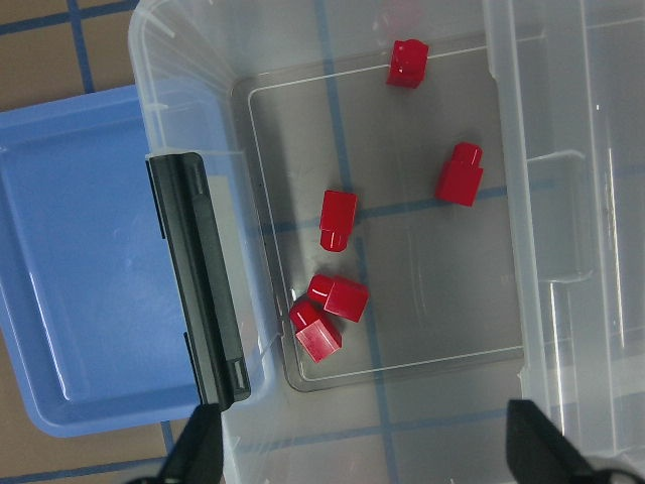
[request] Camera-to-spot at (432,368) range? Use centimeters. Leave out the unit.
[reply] 49.6
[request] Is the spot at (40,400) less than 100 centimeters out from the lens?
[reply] Yes.
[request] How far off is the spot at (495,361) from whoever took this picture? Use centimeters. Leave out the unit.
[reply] 49.4
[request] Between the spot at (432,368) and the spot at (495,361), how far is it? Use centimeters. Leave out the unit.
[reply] 6.6
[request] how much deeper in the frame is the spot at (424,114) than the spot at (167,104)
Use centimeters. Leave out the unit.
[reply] 14.7
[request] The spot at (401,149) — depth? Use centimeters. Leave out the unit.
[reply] 46.6
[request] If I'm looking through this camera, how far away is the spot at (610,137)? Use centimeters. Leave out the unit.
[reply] 45.0
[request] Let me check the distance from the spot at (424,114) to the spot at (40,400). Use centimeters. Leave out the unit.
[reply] 49.3
